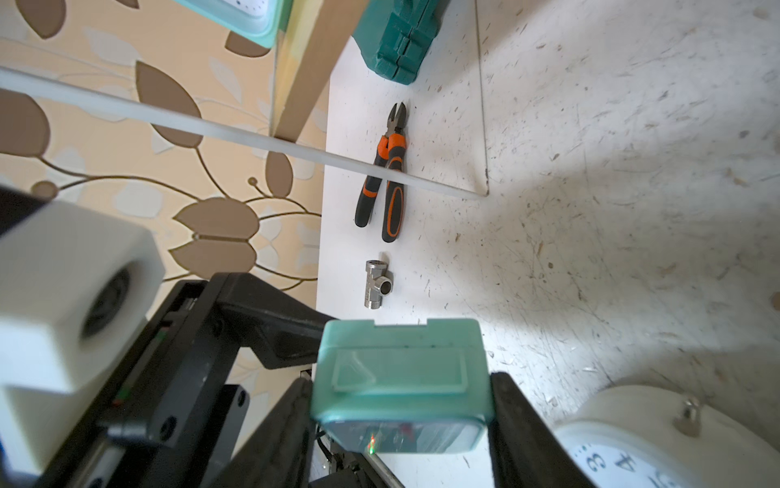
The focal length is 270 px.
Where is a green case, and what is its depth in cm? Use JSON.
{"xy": [402, 395], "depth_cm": 8.2}
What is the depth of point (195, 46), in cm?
53.4
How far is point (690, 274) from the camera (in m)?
0.123
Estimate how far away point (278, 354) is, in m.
0.145
